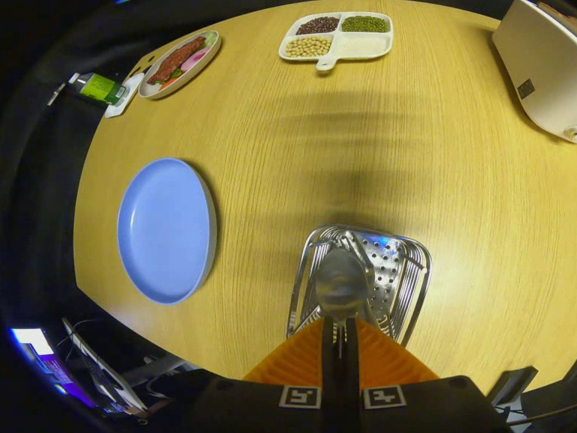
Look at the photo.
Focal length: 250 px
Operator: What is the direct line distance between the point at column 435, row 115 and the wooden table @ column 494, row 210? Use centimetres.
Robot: 13.2cm
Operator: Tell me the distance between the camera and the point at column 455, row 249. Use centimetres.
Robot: 18.8cm
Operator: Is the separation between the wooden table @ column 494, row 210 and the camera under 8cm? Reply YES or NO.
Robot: NO
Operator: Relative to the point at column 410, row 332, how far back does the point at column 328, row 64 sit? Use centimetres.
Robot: 6.0cm
